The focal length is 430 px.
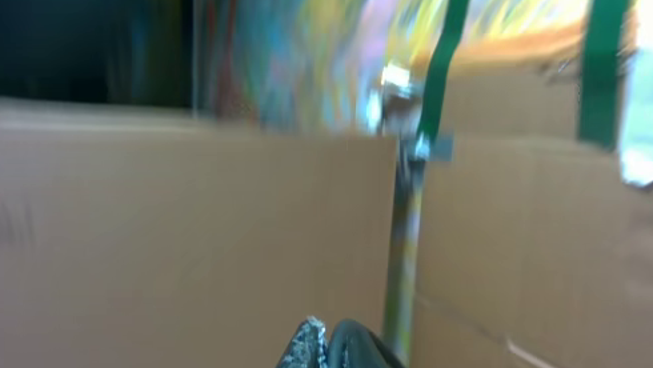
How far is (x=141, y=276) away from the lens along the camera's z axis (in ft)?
1.90

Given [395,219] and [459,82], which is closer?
[459,82]

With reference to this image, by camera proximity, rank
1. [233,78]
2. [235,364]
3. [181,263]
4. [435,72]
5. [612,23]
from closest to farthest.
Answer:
[612,23] < [181,263] < [235,364] < [435,72] < [233,78]

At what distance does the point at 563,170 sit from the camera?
1.805 feet

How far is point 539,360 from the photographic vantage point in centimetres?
59.0

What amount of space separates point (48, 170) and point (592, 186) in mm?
655

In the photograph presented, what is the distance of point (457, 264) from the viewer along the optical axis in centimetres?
71.4

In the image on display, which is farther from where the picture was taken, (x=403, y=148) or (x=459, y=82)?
(x=403, y=148)

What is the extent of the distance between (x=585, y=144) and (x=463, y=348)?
1.255 ft

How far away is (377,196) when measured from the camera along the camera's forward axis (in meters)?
0.73

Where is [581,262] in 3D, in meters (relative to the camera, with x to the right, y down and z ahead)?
(0.324, 0.099, 0.533)

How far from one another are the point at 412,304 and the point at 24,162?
64.5 cm

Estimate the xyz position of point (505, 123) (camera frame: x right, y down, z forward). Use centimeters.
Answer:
(26.3, -8.9, 62.4)

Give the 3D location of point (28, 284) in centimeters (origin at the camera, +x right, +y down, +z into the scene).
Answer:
(-35.4, 12.0, 52.3)

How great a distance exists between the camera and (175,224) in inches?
23.18

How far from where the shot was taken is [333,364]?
7.8cm

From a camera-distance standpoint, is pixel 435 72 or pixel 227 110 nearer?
pixel 435 72

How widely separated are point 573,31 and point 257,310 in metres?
0.58

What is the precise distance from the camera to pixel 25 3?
1.79 m

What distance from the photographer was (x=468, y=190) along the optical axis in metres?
0.69

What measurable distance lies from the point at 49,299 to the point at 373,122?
61.1 cm

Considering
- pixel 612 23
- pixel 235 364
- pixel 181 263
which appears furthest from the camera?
pixel 235 364

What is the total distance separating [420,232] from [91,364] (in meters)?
0.55
